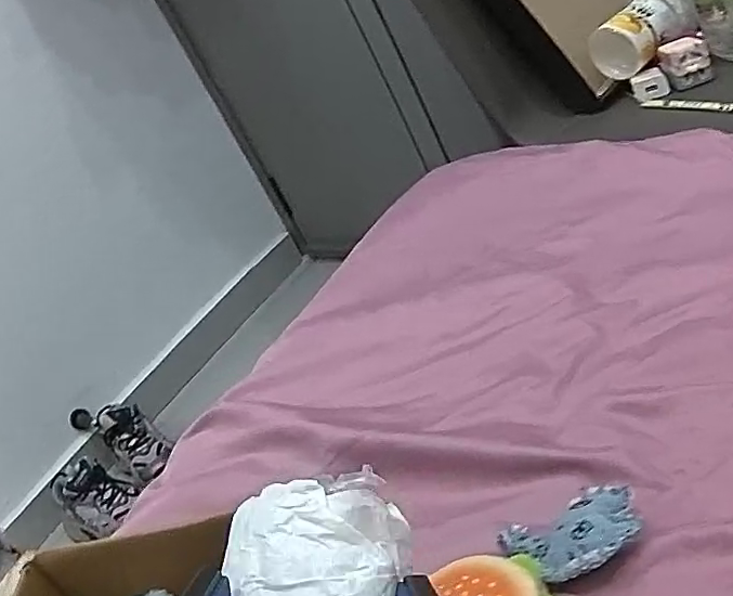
Depth of the orange burger-shaped toy at column 487, row 588 from the viewer? Reply in plain English. Answer: I'd estimate 31.2cm.
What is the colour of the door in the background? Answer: Dark grey
Distance of pixel column 173, row 159 from the lens? Reply in plain English. Answer: Looks like 162.9cm.
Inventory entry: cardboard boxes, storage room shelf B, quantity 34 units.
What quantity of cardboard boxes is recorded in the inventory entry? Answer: The recorded quantity of cardboard boxes is 34 units.
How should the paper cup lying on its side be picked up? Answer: It should be gripped gently around its side so that its thin wall is not crushed.
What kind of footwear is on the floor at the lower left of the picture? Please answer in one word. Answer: Sneakers
